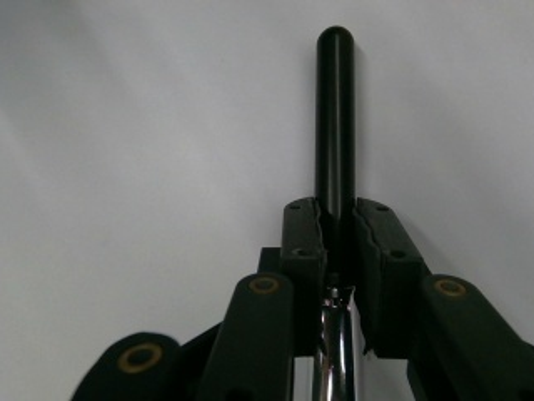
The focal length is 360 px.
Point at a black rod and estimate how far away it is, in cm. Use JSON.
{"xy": [334, 79], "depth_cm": 9.2}
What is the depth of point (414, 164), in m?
0.12
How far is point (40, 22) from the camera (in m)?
0.13
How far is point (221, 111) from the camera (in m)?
0.12
